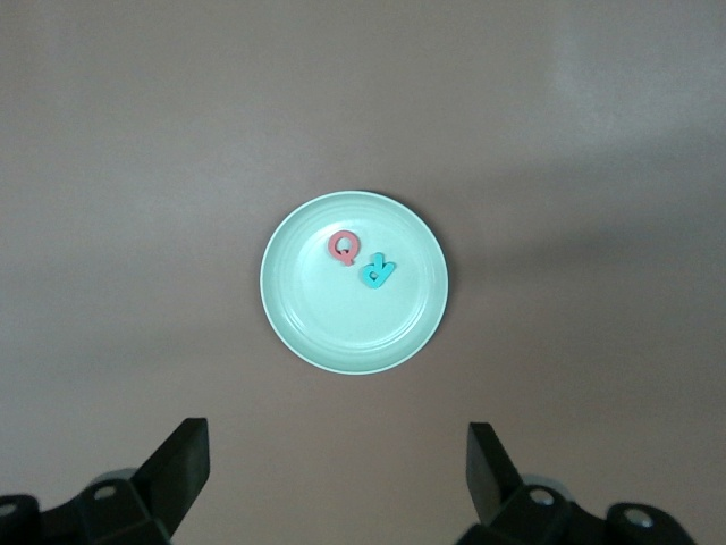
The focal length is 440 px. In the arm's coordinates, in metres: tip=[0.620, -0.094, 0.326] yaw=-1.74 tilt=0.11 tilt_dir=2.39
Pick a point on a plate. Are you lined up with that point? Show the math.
Plate: pixel (354, 278)
Going straight down, the gripper lands at: (374, 282)
Gap right in the picture ≈ -0.022 m
Gap up in the picture ≈ 0.003 m
Picture right, in the arm's axes = (cos(yaw), sin(yaw)) = (cos(-1.74), sin(-1.74)) = (-0.168, -0.986)
Picture up, in the arm's axes = (-sin(yaw), cos(yaw)) = (0.986, -0.168)
Move = gap right × picture right + gap up × picture up = -0.022 × (-0.168, -0.986) + 0.003 × (0.986, -0.168) = (0.007, 0.021) m
Target = tip + move = (0.620, -0.094) + (0.007, 0.021) = (0.627, -0.073) m
Length of the move = √(0.007² + 0.021²) = 0.022 m
Lined up (within 0.02 m)? 0.022 ≥ 0.02, so no
